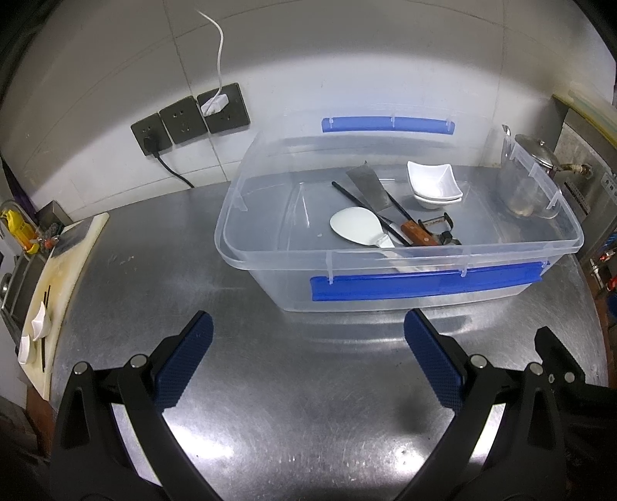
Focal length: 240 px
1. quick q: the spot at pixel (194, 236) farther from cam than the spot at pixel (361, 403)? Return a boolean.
True
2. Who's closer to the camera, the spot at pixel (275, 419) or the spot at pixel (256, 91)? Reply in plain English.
Pretty sure it's the spot at pixel (275, 419).
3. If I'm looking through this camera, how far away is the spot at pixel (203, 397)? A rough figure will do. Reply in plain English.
Somewhere near 0.23 meters.
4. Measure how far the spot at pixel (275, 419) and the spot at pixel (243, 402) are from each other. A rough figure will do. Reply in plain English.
roughly 0.04 meters
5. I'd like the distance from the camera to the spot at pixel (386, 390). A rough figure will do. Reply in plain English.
Its depth is about 0.21 meters.
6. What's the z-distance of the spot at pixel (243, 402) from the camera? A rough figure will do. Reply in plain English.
The spot at pixel (243, 402) sits about 0.23 meters away.
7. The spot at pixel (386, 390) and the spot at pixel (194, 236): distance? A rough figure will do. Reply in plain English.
It comes to 0.40 meters.
